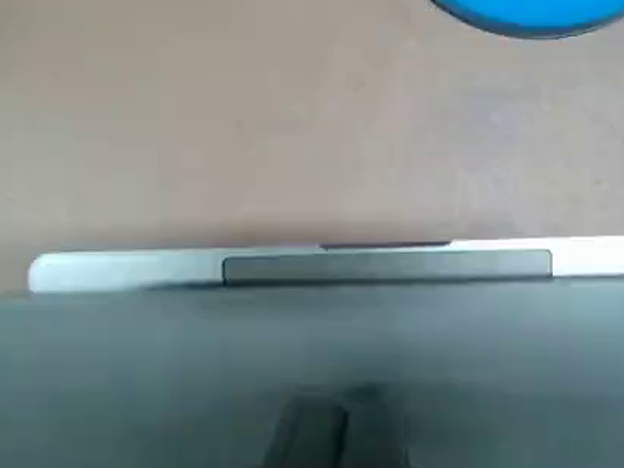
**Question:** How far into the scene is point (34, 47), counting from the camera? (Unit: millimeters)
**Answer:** About 271 millimeters.

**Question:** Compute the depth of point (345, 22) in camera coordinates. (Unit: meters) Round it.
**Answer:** About 0.25 meters.

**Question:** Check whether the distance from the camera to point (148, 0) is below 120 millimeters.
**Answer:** No.

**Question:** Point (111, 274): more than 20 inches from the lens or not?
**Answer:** No.

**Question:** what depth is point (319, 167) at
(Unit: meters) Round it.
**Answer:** About 0.25 meters.

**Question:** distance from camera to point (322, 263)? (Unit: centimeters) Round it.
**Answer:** About 25 centimeters.

